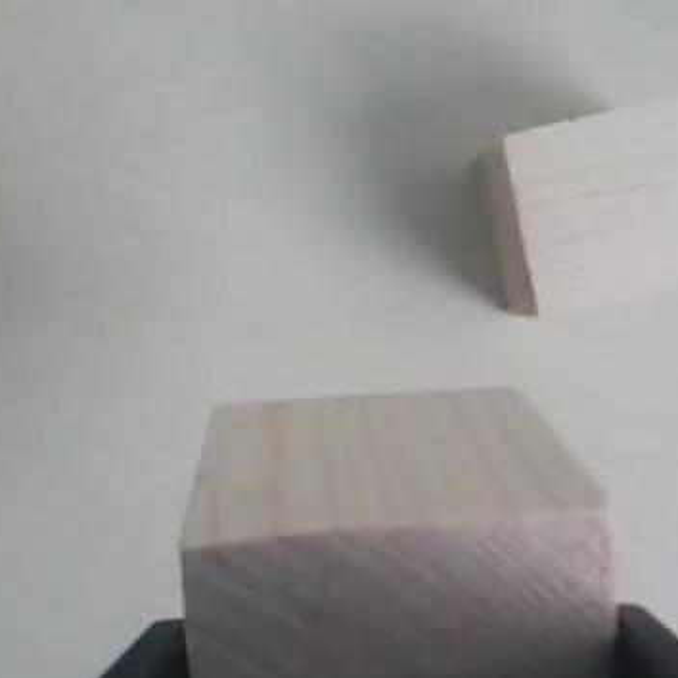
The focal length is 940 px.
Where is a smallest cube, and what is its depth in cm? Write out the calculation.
Pixel: (602, 207)
Edge pixels: (581, 118), (619, 304)
Size in the image = sqrt((619 - 581)^2 + (304 - 118)^2) = 190 px
Real size ≈ 3.7 cm
Distance = focal length * real size / size in the image = 940 * 3.7 / 190 = 18.3 cm
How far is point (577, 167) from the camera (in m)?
0.187
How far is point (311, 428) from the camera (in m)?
0.140
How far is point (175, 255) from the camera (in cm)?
23.0
